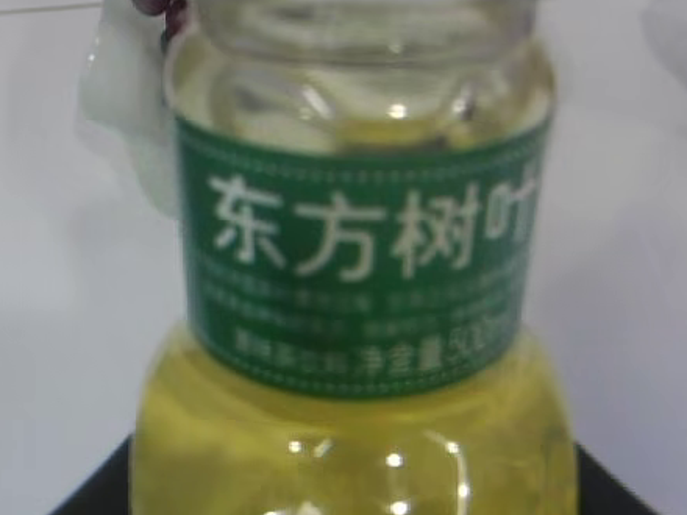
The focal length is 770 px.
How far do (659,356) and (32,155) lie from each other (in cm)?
32.6

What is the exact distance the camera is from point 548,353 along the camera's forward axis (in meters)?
0.34

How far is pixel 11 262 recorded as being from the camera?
37.4 centimetres

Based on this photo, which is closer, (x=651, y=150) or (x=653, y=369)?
(x=653, y=369)

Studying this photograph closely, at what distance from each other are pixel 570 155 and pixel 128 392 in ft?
0.82

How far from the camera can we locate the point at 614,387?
337 mm

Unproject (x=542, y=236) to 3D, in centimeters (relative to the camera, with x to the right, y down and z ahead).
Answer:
(9.7, -1.0, 37.7)

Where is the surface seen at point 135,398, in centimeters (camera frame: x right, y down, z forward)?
(-9.2, 6.2, 33.8)

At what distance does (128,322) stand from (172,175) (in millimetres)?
72

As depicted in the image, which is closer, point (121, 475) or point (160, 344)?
point (121, 475)

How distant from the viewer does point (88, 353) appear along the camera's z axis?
349 mm

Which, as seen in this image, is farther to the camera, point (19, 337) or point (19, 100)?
point (19, 100)

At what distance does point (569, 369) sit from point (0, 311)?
26.2 centimetres

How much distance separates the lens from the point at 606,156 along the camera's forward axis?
401 millimetres

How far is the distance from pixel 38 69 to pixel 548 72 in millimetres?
284

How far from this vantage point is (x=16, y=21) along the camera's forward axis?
0.46 m

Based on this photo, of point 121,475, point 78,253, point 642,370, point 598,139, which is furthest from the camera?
point 598,139

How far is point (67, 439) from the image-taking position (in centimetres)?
32.9

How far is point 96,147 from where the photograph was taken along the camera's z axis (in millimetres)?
408

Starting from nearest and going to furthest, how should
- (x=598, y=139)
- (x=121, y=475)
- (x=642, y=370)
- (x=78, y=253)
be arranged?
(x=121, y=475), (x=642, y=370), (x=78, y=253), (x=598, y=139)

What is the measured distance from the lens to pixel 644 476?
31.8cm

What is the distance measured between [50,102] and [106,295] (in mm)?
129

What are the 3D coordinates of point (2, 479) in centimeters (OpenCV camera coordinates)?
(-14.3, 9.3, 32.1)
